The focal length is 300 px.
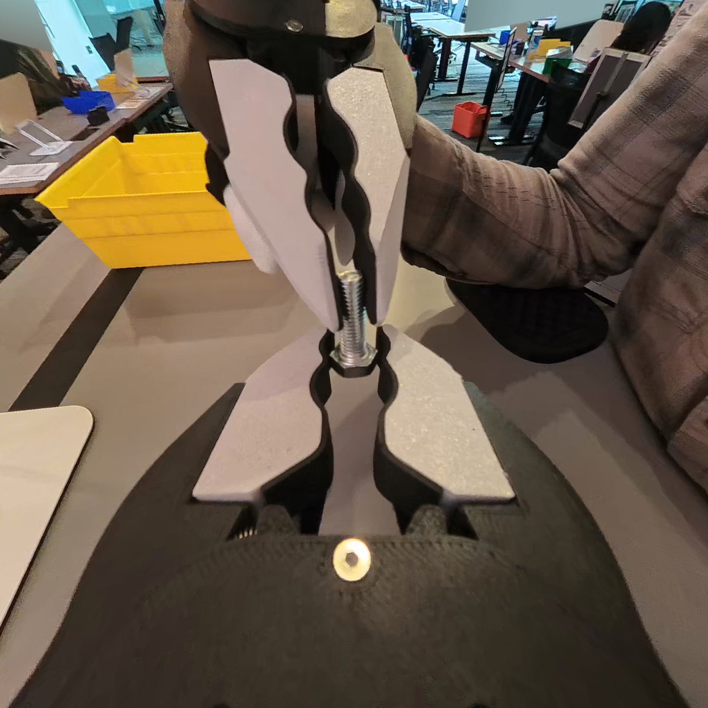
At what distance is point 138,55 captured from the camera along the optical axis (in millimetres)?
3909

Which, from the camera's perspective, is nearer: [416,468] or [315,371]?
[416,468]

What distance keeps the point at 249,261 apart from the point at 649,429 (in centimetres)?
48.9

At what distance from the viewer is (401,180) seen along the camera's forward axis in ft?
0.345

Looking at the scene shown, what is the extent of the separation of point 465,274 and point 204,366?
0.961 feet

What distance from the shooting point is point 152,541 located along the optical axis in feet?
0.180

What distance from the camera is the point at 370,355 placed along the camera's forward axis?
4.25 inches

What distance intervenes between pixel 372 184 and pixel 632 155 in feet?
0.956

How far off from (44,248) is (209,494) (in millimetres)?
632

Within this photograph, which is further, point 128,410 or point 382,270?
point 128,410

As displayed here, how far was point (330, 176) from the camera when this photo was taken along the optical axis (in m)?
0.137

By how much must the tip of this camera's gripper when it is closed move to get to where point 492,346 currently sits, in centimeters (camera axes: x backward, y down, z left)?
(-18.3, 0.2, -15.1)

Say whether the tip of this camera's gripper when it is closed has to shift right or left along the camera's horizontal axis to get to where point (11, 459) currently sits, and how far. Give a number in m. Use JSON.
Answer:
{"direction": "left", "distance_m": 0.294}

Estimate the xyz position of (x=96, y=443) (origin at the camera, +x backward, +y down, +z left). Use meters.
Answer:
(-0.266, 0.080, 0.231)

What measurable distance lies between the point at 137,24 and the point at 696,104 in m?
7.403

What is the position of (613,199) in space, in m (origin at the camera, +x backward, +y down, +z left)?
(-0.269, -0.139, -0.234)

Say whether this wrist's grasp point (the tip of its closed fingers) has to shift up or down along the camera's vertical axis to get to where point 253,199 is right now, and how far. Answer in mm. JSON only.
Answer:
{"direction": "up", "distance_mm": 38}

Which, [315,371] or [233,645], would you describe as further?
[315,371]

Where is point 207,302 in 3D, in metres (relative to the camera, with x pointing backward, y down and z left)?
(-0.377, -0.065, 0.186)

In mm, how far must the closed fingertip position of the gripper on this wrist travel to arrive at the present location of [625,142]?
300

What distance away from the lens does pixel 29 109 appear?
5.898 ft

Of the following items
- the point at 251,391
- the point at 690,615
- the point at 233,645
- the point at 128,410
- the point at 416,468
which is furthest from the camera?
the point at 128,410

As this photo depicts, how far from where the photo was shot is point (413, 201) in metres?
0.244

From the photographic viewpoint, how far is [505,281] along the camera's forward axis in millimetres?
316

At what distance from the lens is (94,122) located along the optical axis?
212.7cm

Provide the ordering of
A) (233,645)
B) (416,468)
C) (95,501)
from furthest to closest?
(95,501) > (416,468) > (233,645)

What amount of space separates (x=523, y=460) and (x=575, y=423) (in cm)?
25.9
